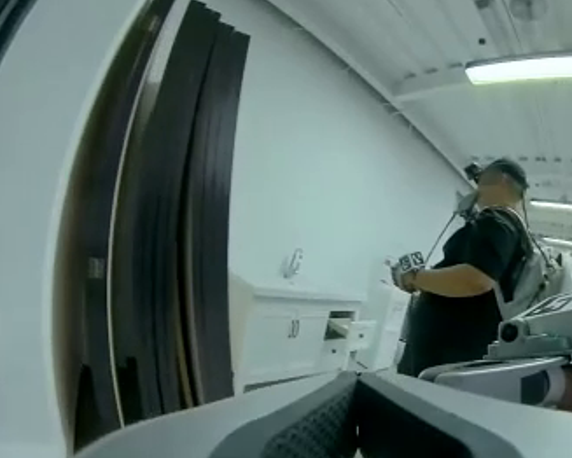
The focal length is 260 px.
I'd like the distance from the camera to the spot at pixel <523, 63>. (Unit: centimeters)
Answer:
Its depth is about 107.0cm.
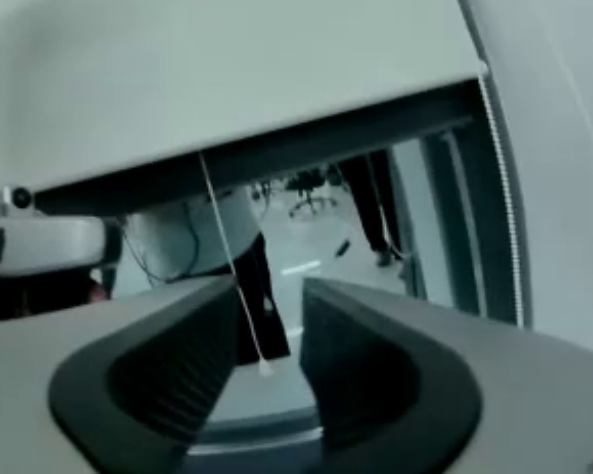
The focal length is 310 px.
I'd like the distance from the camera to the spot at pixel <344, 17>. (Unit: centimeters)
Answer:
Its depth is about 36.3cm.
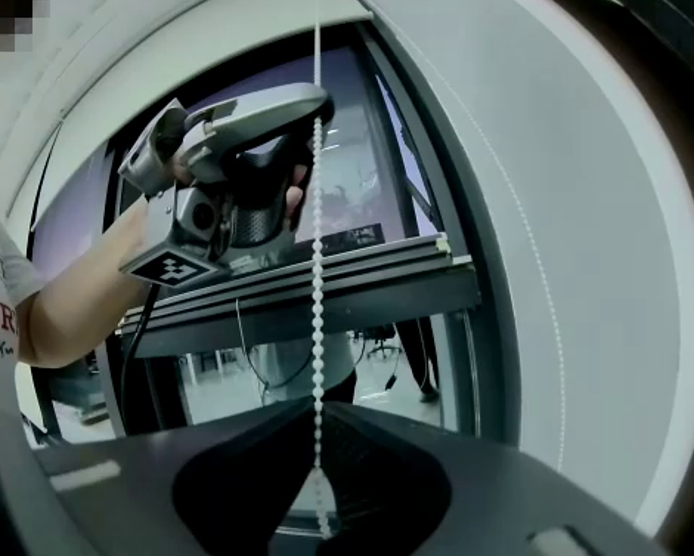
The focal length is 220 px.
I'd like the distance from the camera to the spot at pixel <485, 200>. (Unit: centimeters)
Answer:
Its depth is about 32.4cm.
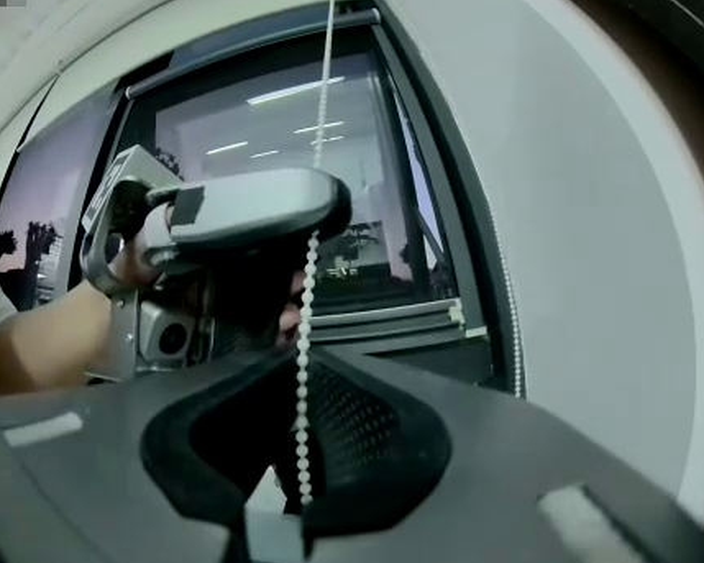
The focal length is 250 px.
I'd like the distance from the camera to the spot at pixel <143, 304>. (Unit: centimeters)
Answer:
Its depth is about 10.4cm.
